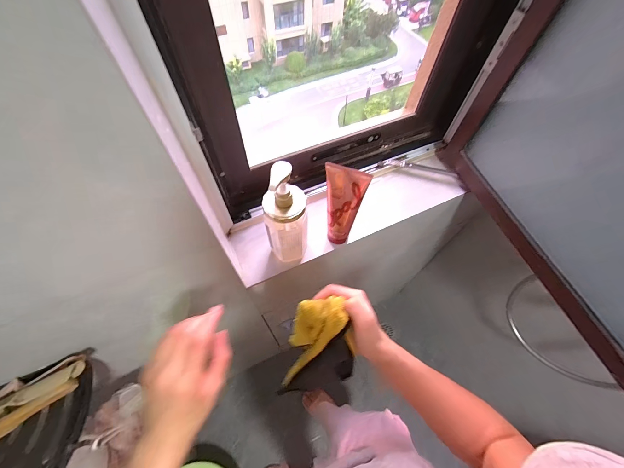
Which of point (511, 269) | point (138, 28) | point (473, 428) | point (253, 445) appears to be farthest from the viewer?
point (253, 445)

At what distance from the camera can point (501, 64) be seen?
49.7 cm

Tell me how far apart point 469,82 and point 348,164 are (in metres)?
0.32

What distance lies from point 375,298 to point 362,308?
51.40 inches

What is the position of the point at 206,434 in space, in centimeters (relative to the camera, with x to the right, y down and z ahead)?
(-48.9, 93.1, 124.6)

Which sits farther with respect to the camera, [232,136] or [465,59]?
[465,59]

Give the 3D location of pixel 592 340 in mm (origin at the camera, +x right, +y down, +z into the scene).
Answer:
(455, 173, 437)

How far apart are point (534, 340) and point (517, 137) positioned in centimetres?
60.5

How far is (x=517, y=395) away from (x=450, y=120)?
1106mm

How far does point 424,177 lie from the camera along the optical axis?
2.198 ft

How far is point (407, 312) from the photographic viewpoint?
150.1cm

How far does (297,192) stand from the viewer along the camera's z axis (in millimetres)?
451

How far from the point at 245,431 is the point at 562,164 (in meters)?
1.48

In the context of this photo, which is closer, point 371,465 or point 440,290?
point 371,465

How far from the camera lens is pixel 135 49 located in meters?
0.27

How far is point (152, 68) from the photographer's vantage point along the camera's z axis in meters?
0.29

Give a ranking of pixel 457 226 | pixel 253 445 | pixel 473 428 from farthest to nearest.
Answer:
pixel 253 445, pixel 457 226, pixel 473 428

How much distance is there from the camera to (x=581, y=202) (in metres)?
0.40

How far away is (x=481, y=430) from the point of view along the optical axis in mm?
350

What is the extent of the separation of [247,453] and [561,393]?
1192mm

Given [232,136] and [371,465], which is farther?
[232,136]

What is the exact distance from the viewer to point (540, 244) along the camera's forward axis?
50.7cm

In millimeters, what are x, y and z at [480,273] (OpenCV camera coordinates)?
(625, 148, 1001)
